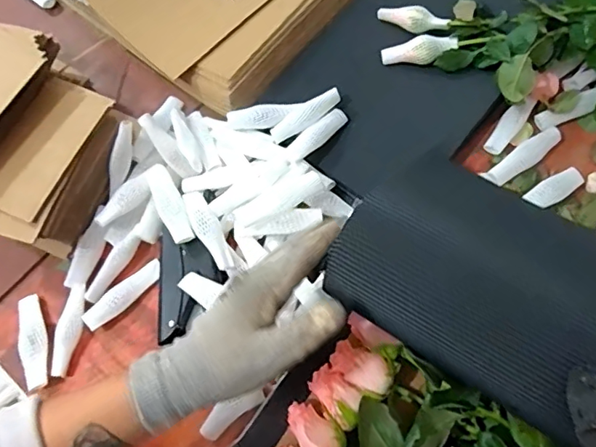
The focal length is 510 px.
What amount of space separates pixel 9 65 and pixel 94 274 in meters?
0.227

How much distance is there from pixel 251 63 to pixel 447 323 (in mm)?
367

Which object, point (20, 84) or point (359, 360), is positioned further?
point (20, 84)

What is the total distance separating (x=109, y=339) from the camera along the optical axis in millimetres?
540

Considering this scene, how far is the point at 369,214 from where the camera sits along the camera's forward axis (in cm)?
34.1

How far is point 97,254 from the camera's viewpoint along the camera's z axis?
557 mm

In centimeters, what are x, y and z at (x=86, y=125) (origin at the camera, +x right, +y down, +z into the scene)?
(-21.5, -10.1, 53.3)

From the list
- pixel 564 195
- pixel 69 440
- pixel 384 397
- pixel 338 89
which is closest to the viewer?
pixel 69 440

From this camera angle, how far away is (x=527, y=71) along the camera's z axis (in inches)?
20.00

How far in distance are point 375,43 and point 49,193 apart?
38.7 centimetres

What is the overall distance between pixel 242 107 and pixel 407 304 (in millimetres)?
312

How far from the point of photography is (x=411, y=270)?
0.341m

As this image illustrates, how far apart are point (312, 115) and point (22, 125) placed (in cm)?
30.1

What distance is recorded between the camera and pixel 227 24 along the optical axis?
59.0 cm

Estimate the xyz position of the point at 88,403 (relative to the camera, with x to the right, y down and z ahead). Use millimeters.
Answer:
(-128, 110, 332)

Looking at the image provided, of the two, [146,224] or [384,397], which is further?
[146,224]

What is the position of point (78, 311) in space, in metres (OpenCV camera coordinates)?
(-0.219, 0.087, 0.537)

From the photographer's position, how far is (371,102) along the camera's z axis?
57.0 centimetres

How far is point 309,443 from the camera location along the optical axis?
37.9cm

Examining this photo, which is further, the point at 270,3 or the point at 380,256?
the point at 270,3

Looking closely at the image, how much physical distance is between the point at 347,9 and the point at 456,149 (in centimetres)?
22.1

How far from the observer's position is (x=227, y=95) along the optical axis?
556 millimetres

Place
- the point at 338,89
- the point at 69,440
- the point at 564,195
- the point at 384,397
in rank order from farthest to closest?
the point at 338,89 > the point at 564,195 > the point at 384,397 > the point at 69,440
